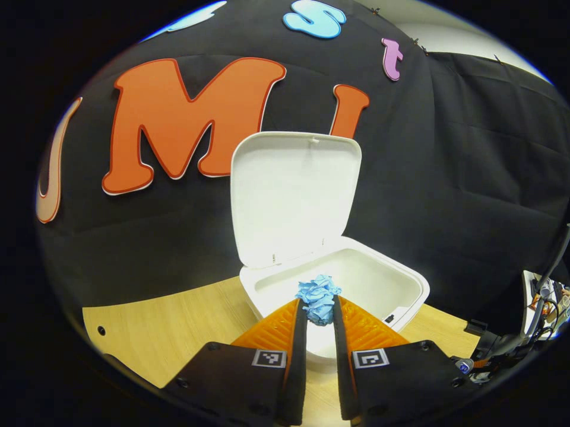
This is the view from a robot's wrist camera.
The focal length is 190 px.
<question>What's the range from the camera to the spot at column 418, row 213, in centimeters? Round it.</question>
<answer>63</answer>
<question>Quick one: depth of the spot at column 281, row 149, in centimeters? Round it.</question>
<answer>20</answer>
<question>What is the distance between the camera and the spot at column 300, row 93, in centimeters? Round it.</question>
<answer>38</answer>
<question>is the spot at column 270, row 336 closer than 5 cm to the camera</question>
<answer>No</answer>
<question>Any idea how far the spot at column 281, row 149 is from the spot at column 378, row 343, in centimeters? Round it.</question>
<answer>22</answer>
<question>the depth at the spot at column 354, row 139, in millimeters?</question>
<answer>542</answer>
